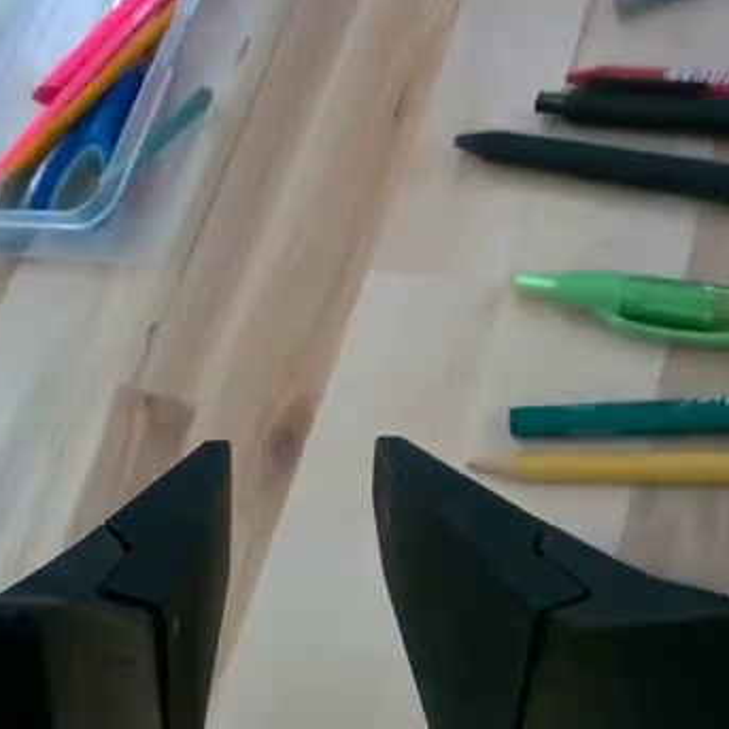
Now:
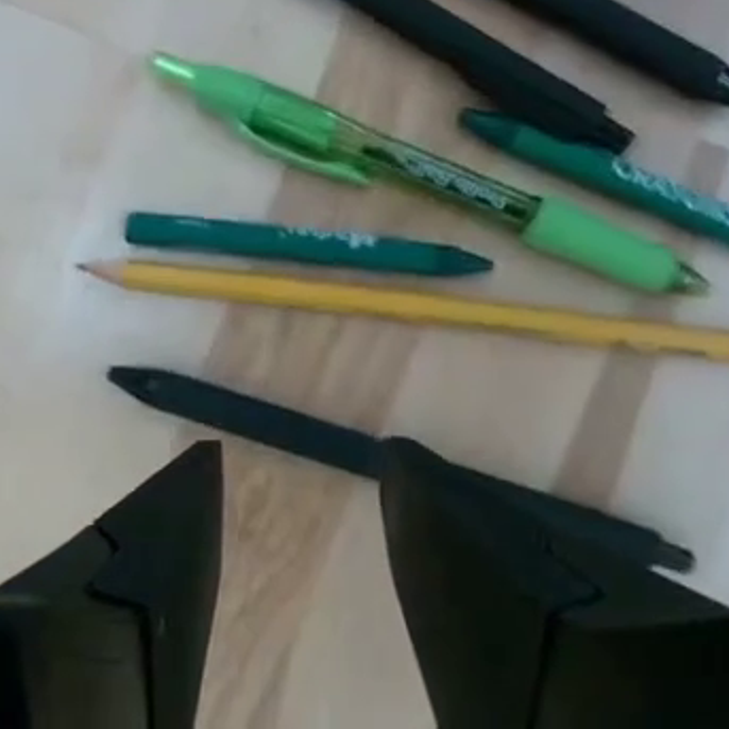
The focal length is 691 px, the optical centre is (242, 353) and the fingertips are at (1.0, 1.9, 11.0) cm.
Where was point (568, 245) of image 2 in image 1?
out of view
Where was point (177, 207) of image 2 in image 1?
[559, 398]
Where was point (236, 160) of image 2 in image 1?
[613, 350]
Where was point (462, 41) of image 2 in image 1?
out of view
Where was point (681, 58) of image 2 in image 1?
out of view
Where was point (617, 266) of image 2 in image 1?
out of view
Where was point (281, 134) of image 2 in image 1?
[657, 317]
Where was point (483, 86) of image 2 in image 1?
out of view
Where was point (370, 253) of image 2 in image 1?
out of view
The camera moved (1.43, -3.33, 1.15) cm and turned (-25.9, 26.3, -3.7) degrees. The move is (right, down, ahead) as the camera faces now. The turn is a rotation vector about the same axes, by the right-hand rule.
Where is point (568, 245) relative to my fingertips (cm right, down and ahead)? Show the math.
Match in image 1: out of view, so can't triangulate
Depth ≈ 16.0 cm
Right of the camera = (x − centre x) × depth / focal length = (568 − 242) × 16.0 / 691 = 7.5 cm
Down from the camera = (y − centre y) × depth / focal length = (245 − 353) × 16.0 / 691 = -2.5 cm
Offset = (right, down, depth) − fingertips = (7.5, -2.5, 16.0) − (1.0, 1.9, 11.0) = (6.5, -4.4, 5.0) cm
Between the fingers? no
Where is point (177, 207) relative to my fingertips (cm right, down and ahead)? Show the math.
Match in image 1: (559, 398)
Lens distortion: small
With the camera's turn undone = (559, 398) rotated by (25.9, -26.3, 3.7) degrees = (233, 88)
Parallax in y = 88 − 207 = -119 px
Pixels from centre = 88 − 353 = -265 px
Depth = (focal length × move down − pixels from centre × move ahead) / parallax = (691 × (-3.33) − (-265) × 1.15) / (-119) = (-2301.03 − (-304.75)) / (-119) = -1996.28 / (-119) = 16.8 cm
Right of the camera = (x − centre x) × depth / focal length = (177 − 242) × 16.8 / 691 = -1.6 cm
Down from the camera = (y − centre y) × depth / focal length = (207 − 353) × 16.8 / 691 = -3.5 cm
Offset = (right, down, depth) − fingertips = (-1.6, -3.5, 16.8) − (1.0, 1.9, 11.0) = (-2.6, -5.4, 5.8) cm
Between the fingers? no
